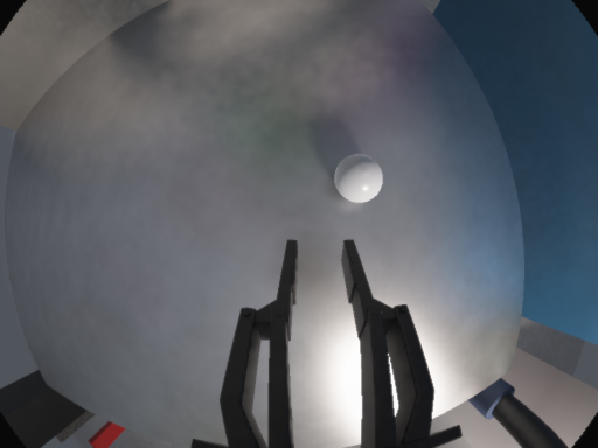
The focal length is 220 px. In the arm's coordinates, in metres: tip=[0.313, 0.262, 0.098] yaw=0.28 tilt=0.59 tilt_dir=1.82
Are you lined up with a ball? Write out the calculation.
Ball: at (359, 177)
Going straight down, the gripper lands at: (313, 243)
Error right in the picture ≈ 0.038 m
Error up in the picture ≈ 0.061 m
Picture right, in the arm's axes = (cos(yaw), sin(yaw)) = (cos(0.28), sin(0.28)) = (0.961, 0.276)
Picture up, in the arm's axes = (-sin(yaw), cos(yaw)) = (-0.276, 0.961)
Move = error right × picture right + error up × picture up = 0.038 × (0.961, 0.276) + 0.061 × (-0.276, 0.961) = (0.020, 0.069) m
Target = tip + move = (0.313, 0.262) + (0.020, 0.069) = (0.333, 0.331) m
Distance to move = √(0.020² + 0.069²) = 0.072 m
Lined up (within 0.02 m)? 0.072 ≥ 0.02, so no
